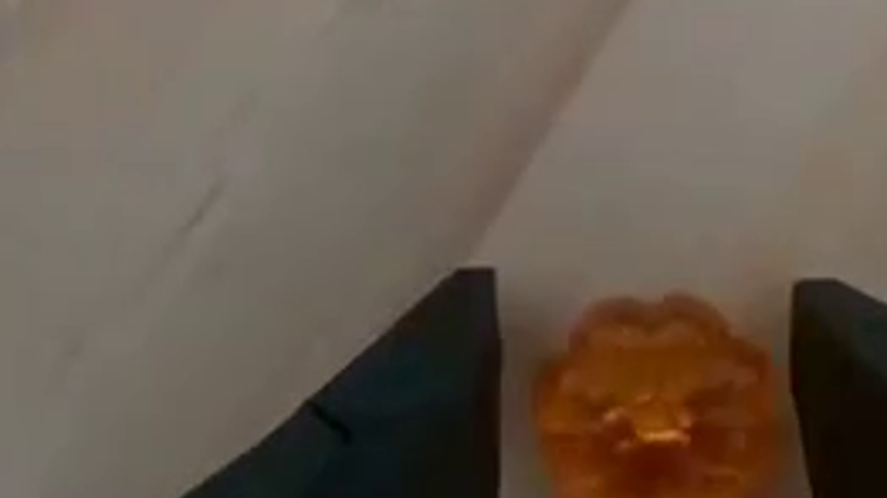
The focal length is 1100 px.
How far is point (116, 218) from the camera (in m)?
0.102
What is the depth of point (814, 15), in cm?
10.4
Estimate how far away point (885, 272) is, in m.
0.101
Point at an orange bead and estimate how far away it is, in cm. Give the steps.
Position in the image: (655, 394)
Endpoints: (536, 425), (776, 411)
Span in the image = sqrt((776 - 536)^2 + (425 - 411)^2) = 240 px
True span: about 2.1 cm
Distance from the camera = focal length * true span / span in the image = 1100 * 2.1 / 240 = 9.6 cm
